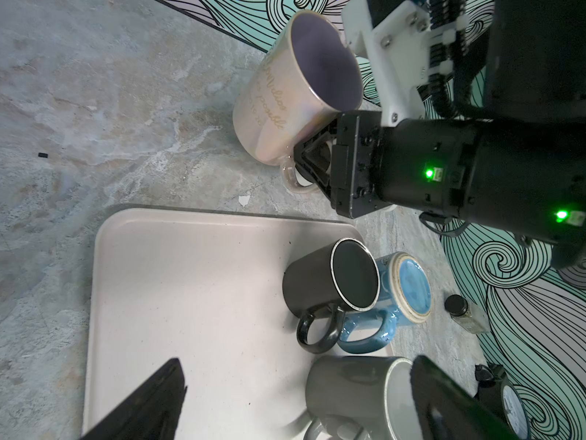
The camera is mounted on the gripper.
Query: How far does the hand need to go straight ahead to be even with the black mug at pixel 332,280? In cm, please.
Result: 15.0 cm
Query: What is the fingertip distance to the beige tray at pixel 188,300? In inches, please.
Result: 8.0 in
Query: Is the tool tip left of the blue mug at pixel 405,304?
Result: yes
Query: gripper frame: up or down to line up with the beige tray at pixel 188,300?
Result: down
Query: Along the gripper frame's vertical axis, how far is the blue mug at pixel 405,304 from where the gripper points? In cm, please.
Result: 12.1 cm down
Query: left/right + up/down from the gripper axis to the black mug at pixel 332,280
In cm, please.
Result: 3.8 cm to the right, then 8.2 cm down
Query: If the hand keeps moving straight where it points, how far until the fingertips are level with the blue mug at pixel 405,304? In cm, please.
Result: 15.6 cm
